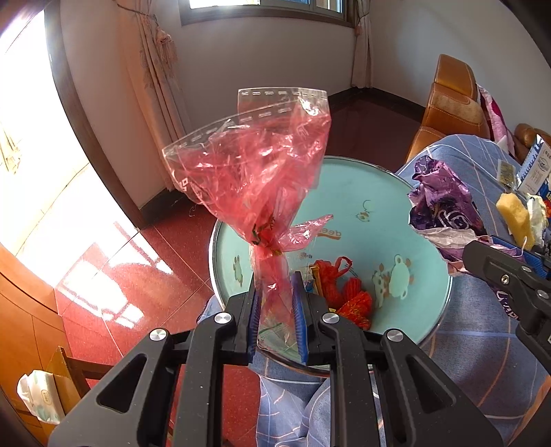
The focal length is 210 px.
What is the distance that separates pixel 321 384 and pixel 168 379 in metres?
0.306

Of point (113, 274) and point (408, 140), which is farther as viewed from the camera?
point (408, 140)

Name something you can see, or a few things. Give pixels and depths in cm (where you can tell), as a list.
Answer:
- orange net (348, 296)
- red cellophane bag (255, 169): 8.5 cm
- turquoise basin (362, 193): 24.9 cm

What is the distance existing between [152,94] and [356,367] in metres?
0.864

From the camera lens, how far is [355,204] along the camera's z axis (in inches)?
10.39

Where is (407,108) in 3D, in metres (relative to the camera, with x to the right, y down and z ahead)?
(1.572, -1.396, 1.882)

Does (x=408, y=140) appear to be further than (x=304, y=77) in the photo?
Yes

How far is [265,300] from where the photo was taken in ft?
0.339

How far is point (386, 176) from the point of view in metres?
0.214

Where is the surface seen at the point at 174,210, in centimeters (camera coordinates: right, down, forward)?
(-52.5, -7.8, 101.6)

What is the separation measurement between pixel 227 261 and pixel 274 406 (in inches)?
15.66

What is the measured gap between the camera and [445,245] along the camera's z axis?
0.331ft

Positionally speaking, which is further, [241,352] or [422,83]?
[422,83]

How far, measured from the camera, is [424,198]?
0.350 ft

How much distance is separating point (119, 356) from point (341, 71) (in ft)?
8.656

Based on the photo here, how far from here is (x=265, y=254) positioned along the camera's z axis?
0.322 ft

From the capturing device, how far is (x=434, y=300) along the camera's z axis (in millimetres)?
138

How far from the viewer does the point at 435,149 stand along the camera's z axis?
0.240 meters
